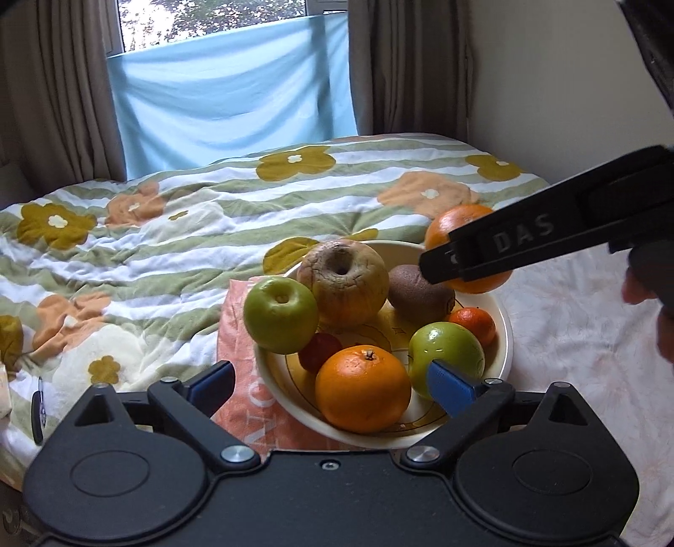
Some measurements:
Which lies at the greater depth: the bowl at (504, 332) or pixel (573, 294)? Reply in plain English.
Between the bowl at (504, 332) and pixel (573, 294), the greater distance from the camera belongs to pixel (573, 294).

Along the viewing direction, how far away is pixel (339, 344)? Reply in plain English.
The camera is separated from pixel (339, 344) by 9.3 inches.

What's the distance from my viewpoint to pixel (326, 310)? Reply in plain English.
Pixel (326, 310) has a depth from the camera of 9.1 inches.

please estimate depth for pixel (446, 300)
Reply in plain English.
Along the camera's viewing axis, pixel (446, 300) is 9.6 inches out.

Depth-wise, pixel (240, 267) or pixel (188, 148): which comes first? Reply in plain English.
The nearer to the camera, of pixel (240, 267) and pixel (188, 148), is pixel (240, 267).

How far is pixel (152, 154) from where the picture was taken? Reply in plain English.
The camera's distance to pixel (152, 154) comes out to 47.9 inches.

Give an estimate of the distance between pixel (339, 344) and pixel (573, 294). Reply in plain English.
The direct distance between pixel (339, 344) and pixel (573, 294) works out to 10.8 inches.

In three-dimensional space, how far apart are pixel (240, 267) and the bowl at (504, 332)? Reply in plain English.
The segment joining pixel (240, 267) and the bowl at (504, 332) has a length of 22.2 inches.

